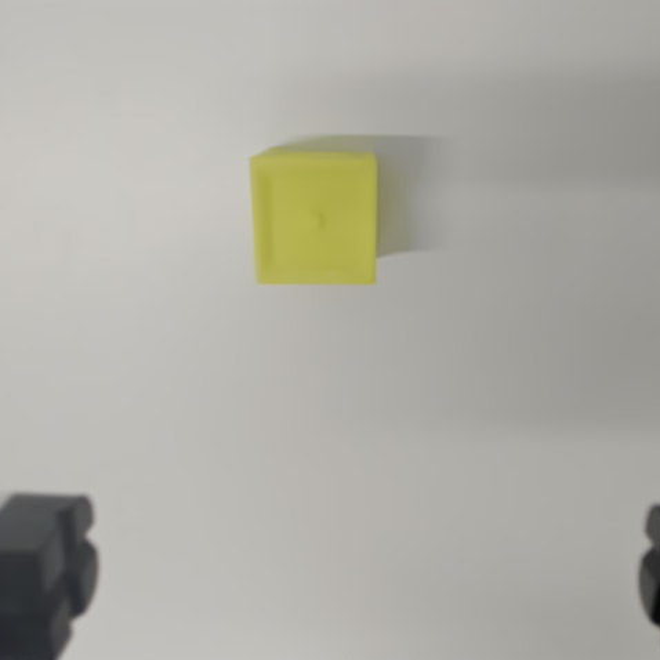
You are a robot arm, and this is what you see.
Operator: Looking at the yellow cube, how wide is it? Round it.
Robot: About 2 inches
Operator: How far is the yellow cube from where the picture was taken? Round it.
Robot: About 12 inches
